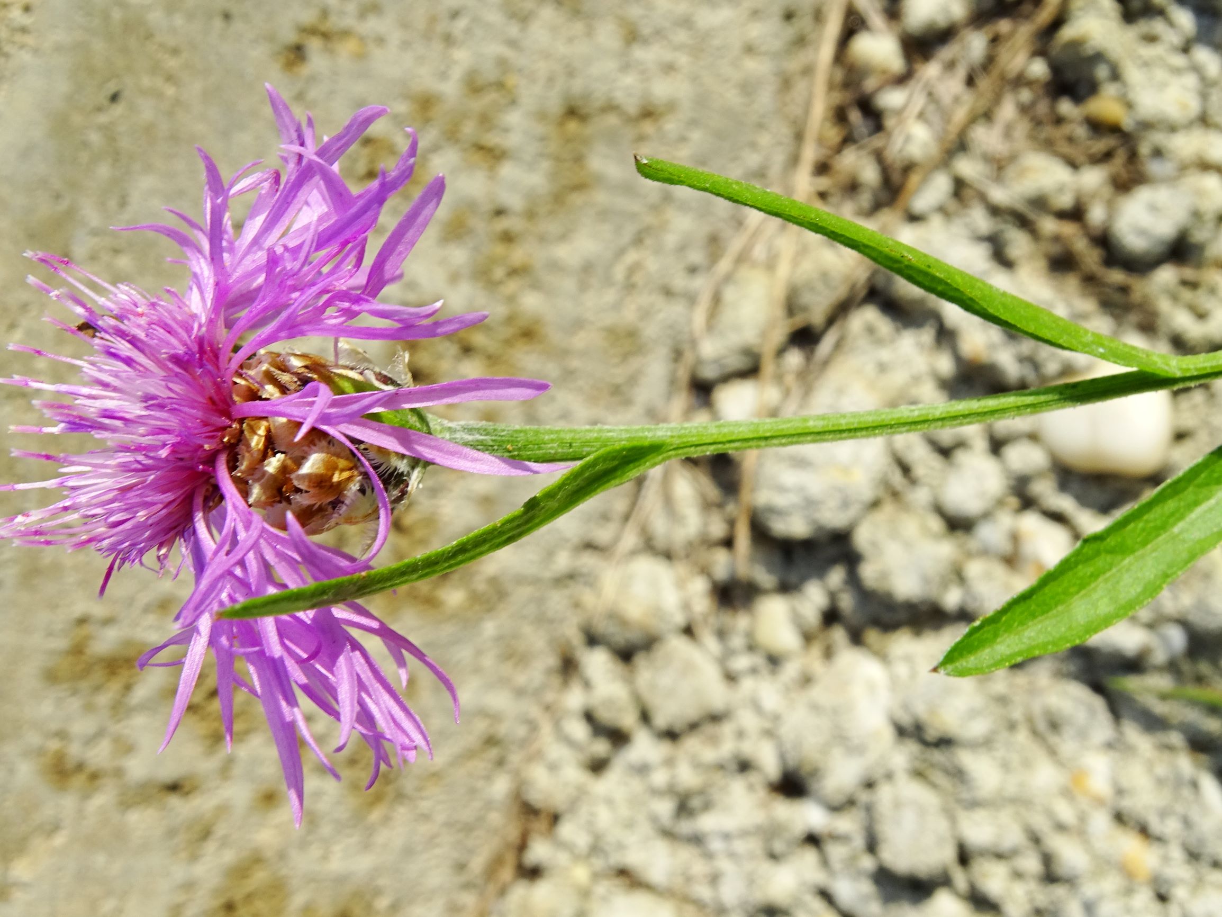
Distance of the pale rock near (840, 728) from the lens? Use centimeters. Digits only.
17.1
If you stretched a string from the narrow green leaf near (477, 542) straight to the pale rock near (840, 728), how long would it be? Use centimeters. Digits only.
8.0
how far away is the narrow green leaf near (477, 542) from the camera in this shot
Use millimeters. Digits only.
105
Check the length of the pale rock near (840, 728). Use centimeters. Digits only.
1.8
